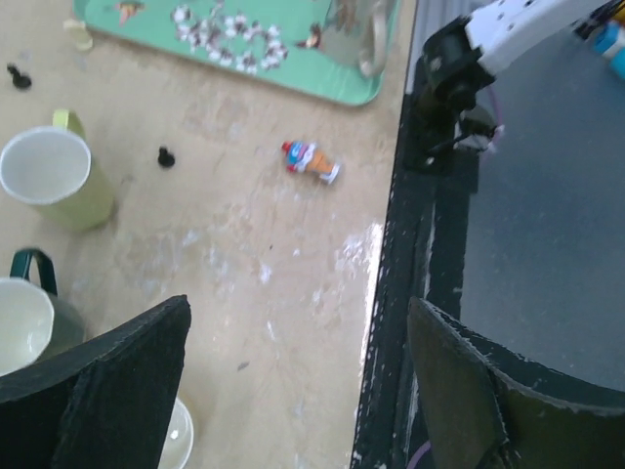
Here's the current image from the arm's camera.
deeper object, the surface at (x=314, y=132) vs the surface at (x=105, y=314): surface at (x=314, y=132)
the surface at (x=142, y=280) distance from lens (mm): 493
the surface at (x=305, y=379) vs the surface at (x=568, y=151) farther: surface at (x=568, y=151)
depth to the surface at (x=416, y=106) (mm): 612
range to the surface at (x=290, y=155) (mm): 544
